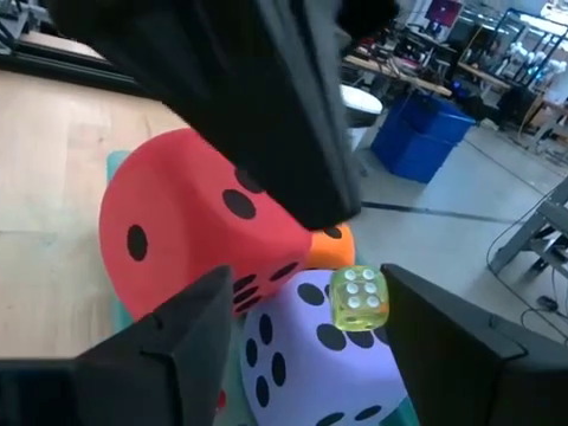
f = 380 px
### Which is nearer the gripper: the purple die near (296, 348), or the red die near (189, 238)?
the red die

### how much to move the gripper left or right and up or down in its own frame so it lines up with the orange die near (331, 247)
right: 1.4 inches and down: 2.4 inches

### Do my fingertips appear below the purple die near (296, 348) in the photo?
no

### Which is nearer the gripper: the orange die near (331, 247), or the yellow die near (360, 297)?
the yellow die

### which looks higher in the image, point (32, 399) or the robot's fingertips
the robot's fingertips

